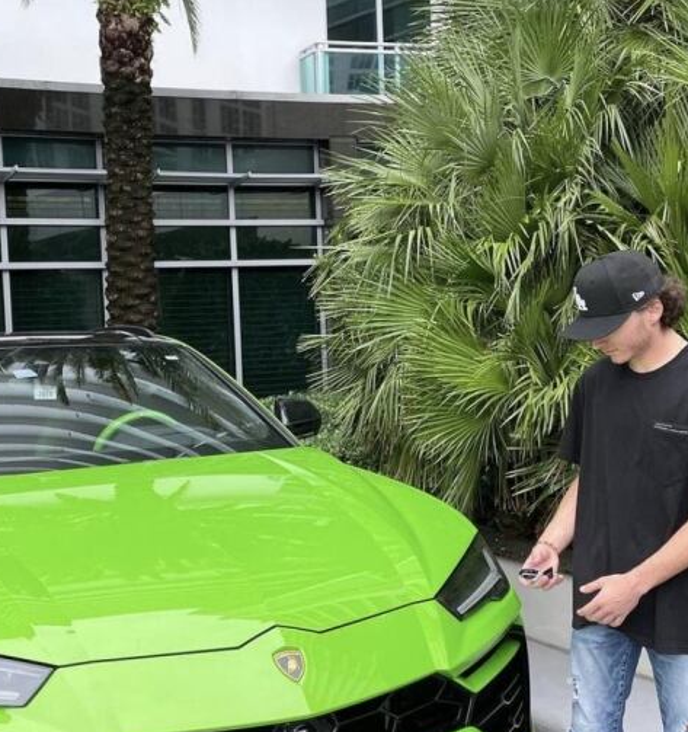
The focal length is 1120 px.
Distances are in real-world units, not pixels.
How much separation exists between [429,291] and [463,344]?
45 cm

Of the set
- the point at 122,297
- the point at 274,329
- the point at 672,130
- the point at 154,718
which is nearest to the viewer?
the point at 154,718

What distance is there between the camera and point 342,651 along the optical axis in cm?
246

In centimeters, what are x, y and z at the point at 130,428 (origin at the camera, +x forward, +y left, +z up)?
(380, 73, -21)

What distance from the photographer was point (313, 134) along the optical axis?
57.8 ft

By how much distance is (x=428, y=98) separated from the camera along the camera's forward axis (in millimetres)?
5945

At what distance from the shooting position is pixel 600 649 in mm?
2815

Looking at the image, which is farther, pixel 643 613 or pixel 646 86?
pixel 646 86

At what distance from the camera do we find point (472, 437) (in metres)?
5.26

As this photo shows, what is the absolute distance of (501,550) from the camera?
571cm

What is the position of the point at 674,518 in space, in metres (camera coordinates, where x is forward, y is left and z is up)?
(2.66, -0.78, -0.36)

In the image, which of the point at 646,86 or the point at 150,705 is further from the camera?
the point at 646,86

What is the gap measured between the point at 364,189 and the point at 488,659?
4.22 meters

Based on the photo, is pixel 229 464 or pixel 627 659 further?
pixel 229 464

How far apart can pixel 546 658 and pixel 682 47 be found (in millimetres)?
2896

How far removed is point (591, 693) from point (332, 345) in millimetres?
4084

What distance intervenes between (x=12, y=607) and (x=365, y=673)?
80cm

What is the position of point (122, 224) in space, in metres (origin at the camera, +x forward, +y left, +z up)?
(10.17, 2.00, 1.27)

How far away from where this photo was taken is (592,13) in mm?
5719

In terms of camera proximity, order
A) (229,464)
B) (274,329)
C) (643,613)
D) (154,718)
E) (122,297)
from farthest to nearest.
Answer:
(274,329) → (122,297) → (229,464) → (643,613) → (154,718)

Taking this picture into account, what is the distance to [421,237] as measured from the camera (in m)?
5.88

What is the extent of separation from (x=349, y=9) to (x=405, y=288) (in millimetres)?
14218

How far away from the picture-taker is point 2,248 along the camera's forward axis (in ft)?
52.3
